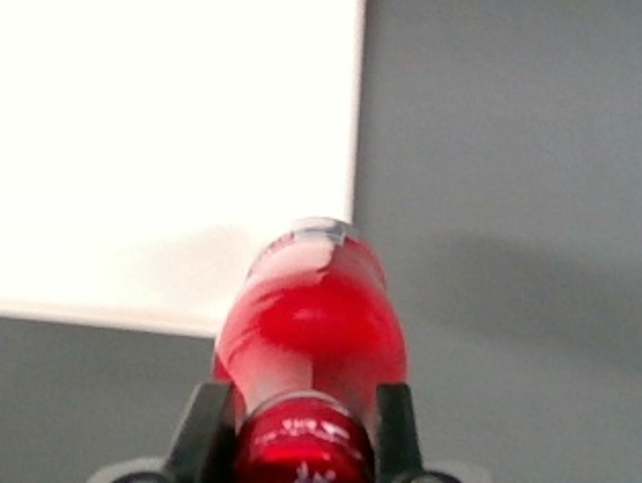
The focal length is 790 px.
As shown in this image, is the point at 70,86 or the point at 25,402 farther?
the point at 25,402

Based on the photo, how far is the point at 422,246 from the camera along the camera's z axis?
1.429 ft

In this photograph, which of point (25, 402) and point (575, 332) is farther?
point (25, 402)

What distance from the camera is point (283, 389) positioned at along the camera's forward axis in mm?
166

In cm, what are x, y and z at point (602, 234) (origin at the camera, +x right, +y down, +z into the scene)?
(15.2, -0.4, 42.2)

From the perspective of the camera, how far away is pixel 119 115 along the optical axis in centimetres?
43.9

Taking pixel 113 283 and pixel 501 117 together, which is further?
pixel 113 283

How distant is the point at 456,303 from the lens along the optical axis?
440 millimetres

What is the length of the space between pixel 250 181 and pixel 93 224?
9.5 centimetres

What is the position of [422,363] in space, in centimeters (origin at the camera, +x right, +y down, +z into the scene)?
(5.7, 6.7, 45.1)

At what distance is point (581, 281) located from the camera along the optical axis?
16.90 inches

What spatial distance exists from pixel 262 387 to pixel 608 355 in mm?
319

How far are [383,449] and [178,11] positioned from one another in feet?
1.131

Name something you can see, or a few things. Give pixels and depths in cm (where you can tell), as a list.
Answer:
- coke bottle [303, 381]
- tray [25, 52]: 43.7 cm

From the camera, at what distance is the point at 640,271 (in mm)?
424

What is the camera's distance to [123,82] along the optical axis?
0.434 m

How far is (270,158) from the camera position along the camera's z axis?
433 mm

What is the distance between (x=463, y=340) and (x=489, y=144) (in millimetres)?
111
